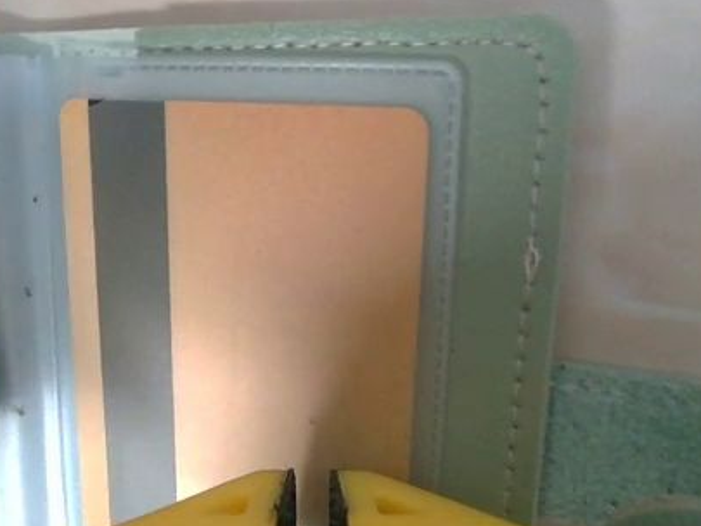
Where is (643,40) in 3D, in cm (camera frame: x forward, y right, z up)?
(7.7, 3.3, 2.5)

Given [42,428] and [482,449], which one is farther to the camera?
[42,428]

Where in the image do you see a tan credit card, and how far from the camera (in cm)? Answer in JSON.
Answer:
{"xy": [293, 274], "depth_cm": 9.2}

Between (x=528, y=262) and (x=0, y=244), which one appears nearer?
(x=528, y=262)

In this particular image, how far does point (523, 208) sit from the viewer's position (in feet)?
0.272

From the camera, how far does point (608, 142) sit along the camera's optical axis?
0.264 ft

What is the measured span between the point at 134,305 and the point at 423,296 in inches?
1.74

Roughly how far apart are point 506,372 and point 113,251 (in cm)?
5.9

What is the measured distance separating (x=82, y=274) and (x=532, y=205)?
67 millimetres

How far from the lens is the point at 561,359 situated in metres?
0.086

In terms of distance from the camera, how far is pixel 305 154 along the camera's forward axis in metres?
0.089

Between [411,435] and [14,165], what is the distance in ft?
0.241

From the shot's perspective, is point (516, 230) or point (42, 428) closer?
point (516, 230)

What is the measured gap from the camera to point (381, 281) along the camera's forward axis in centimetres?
8.9

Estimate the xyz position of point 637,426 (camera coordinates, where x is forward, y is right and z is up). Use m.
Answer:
(0.084, 0.034, -0.020)

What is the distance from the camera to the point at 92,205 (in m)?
0.101

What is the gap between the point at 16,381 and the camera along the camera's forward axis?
0.112m

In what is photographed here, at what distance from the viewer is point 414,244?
87 mm
